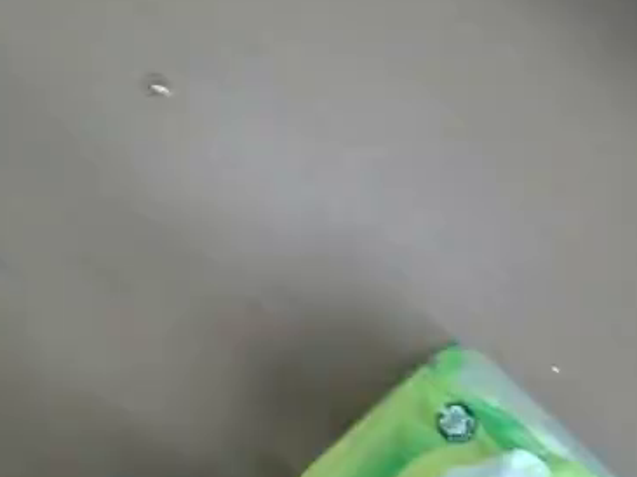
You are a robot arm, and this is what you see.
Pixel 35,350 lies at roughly 0.307 meters from the camera.
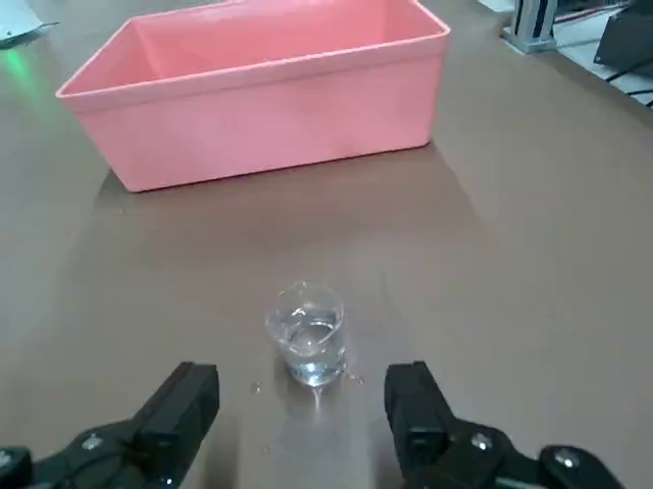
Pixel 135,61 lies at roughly 0.457 meters from the camera.
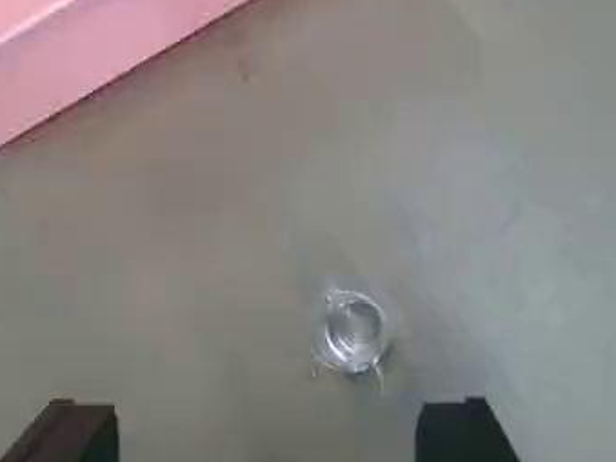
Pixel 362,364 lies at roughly 0.389 meters from the camera.
